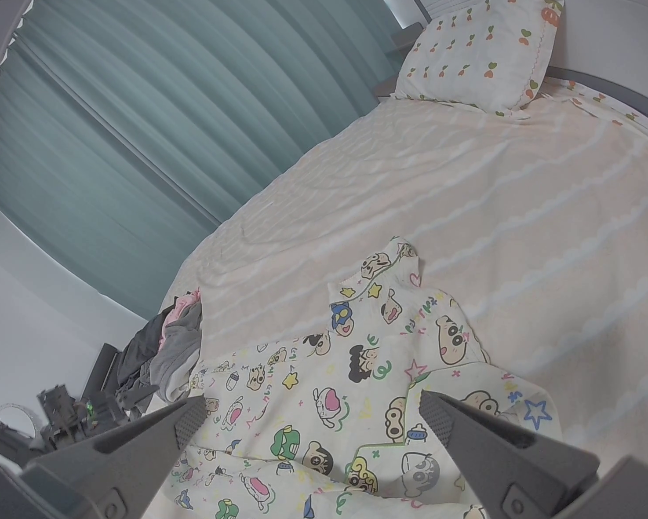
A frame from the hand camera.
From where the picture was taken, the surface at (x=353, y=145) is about 0.778 m away.
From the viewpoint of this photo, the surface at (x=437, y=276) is 0.272 m away.
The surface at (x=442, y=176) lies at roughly 0.384 m from the camera.
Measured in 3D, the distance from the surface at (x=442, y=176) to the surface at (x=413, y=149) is 0.162 m.
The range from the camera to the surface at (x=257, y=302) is 0.489 m.
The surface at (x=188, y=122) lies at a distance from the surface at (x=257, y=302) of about 1.311 m.
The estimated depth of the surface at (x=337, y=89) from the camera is 1.170 m.
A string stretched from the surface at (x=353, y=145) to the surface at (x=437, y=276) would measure 0.661 m.
